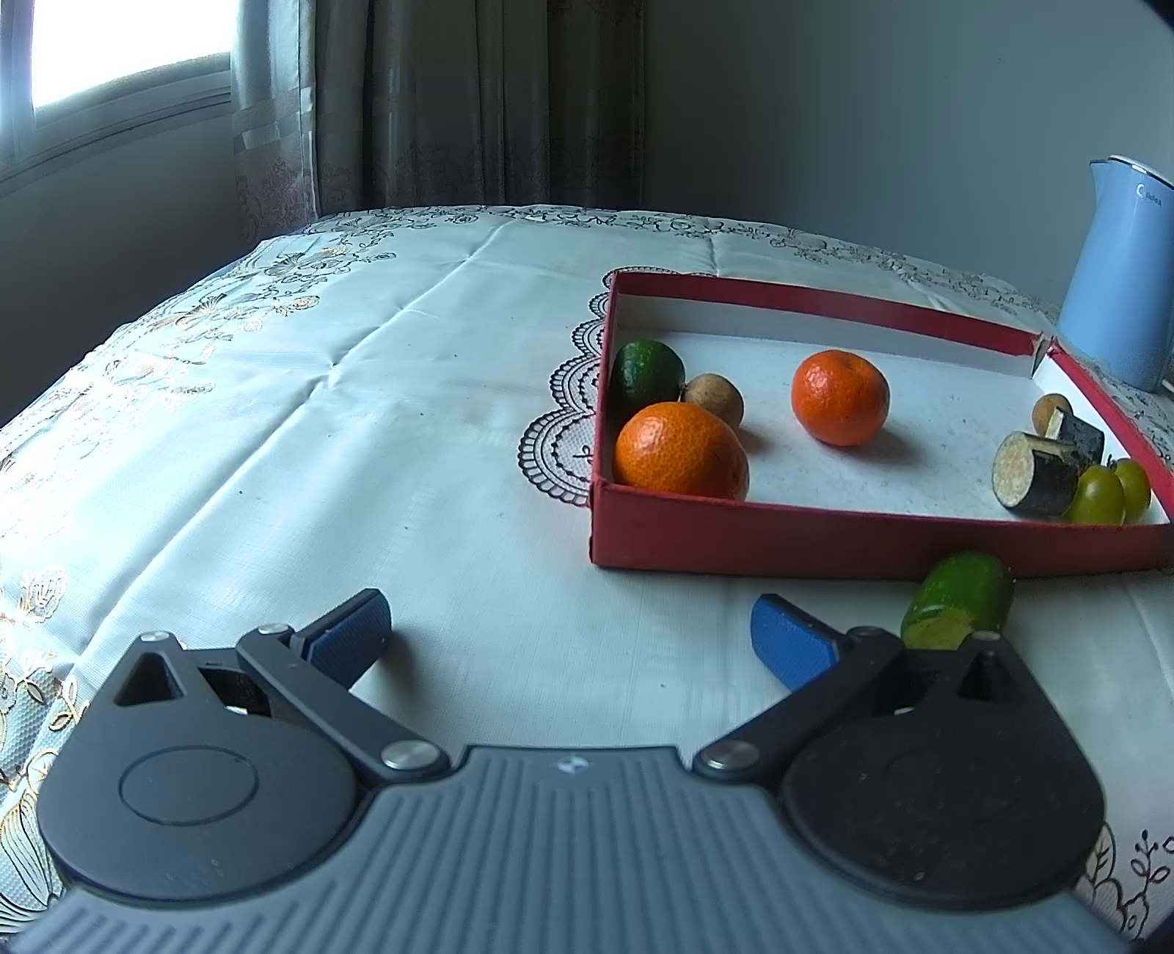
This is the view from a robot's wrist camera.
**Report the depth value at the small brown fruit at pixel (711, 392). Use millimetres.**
Roughly 206 millimetres.

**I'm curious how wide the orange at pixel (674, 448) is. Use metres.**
Roughly 0.039 metres.

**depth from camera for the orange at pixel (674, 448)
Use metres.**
Roughly 0.153 metres.

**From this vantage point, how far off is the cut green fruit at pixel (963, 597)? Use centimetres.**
Roughly 12.0 centimetres.

